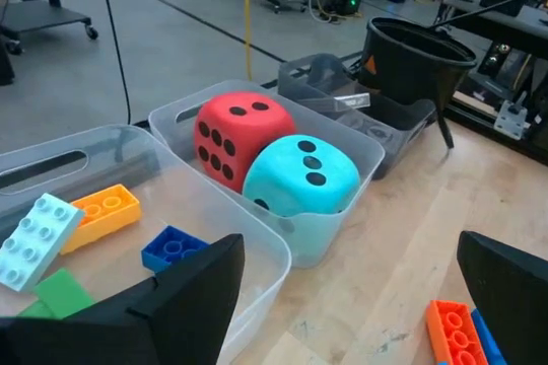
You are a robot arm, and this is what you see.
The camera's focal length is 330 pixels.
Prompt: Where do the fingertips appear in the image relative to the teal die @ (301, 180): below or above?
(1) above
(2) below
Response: 2

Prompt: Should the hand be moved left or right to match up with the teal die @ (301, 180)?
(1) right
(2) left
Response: 2

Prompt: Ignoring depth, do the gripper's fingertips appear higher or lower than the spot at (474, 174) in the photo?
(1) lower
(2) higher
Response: 1

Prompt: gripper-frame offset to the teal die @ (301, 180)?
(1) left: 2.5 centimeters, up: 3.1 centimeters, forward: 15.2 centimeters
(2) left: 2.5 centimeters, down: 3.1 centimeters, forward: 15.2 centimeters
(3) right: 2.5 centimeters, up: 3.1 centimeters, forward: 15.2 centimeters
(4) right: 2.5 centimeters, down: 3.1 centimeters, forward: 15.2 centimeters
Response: 2

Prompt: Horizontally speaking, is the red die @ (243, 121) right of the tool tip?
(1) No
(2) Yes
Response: 1

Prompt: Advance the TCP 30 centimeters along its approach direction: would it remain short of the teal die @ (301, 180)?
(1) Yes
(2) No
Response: 2

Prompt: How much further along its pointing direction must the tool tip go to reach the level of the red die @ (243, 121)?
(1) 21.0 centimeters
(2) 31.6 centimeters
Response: 1

